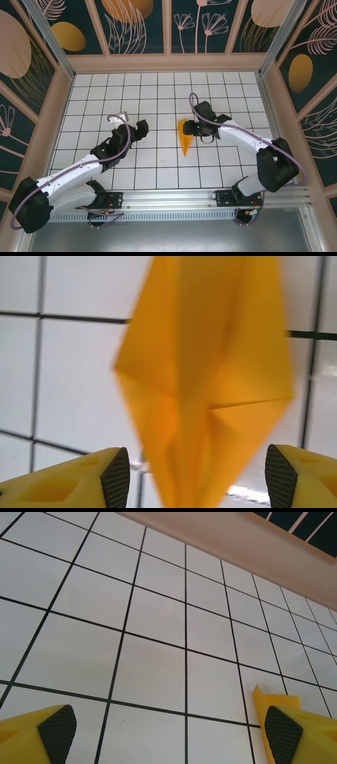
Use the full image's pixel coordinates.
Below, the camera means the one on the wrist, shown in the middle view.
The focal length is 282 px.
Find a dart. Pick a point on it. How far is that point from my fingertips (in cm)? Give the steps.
Where the fingertips would meet: at (197, 460), depth ≈ 9.3 cm
Dart: at (206, 361), depth ≈ 15.3 cm
Ahead = object depth − fingertip depth = 15.3 − 9.3 = 6.0 cm
Right of the fingertips ≈ 0.6 cm
Down from the fingertips ≈ -3.2 cm
Straight-line distance = √(ahead² + right² + down²) = √(6.0² + 0.6² + (-3.2)²) = 6.8 cm
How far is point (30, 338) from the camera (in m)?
0.223
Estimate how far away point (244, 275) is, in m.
0.164
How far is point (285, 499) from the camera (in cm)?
7.4
